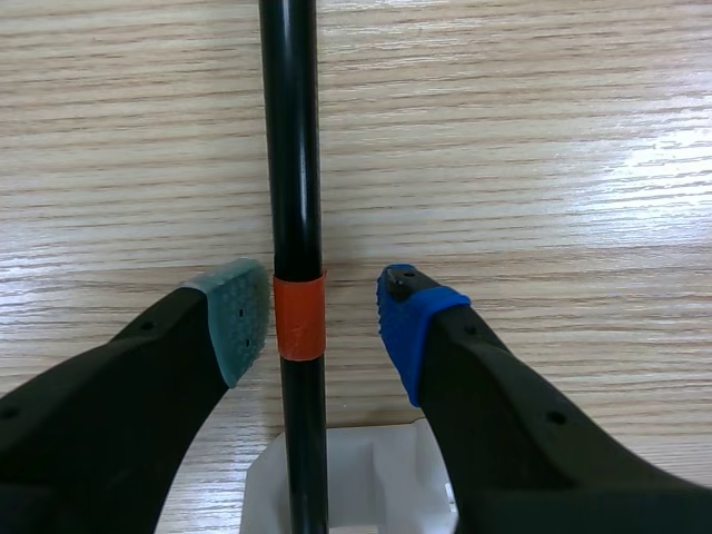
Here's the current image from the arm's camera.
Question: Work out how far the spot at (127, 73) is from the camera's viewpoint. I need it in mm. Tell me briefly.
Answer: Approximately 113 millimeters.

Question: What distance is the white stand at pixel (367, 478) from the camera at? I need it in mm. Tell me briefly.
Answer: Roughly 151 millimeters from the viewpoint.

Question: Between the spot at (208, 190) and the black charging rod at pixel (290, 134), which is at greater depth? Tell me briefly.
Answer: That would be the spot at (208, 190).

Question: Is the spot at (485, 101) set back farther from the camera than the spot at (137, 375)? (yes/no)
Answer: yes

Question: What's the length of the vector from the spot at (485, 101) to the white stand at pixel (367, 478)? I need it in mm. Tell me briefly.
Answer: Around 128 millimeters.

